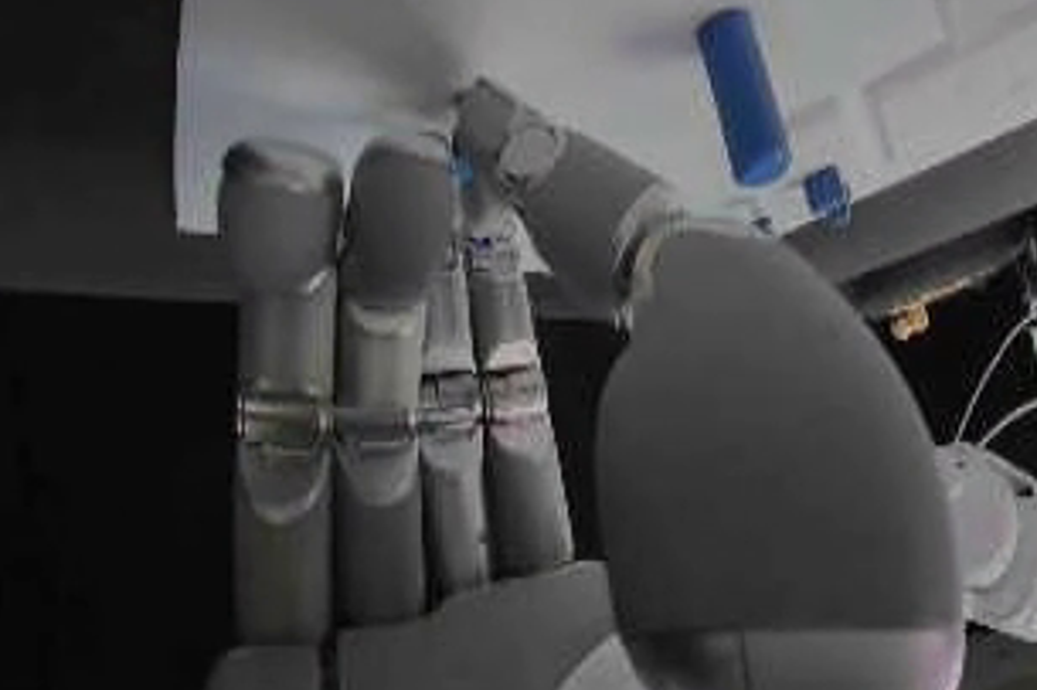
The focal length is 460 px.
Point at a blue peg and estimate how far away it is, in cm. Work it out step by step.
Pixel: (742, 100)
Edges: (721, 13), (767, 183)
Size in pixels = √((767 - 721)² + (183 - 13)²) = 176 px
Real size ≈ 4.1 cm
Depth = focal length × real size / size in pixels = 460 × 4.1 / 176 = 10.7 cm
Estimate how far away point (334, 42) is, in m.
0.102
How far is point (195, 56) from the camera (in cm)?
8.8
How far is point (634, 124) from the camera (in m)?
0.175
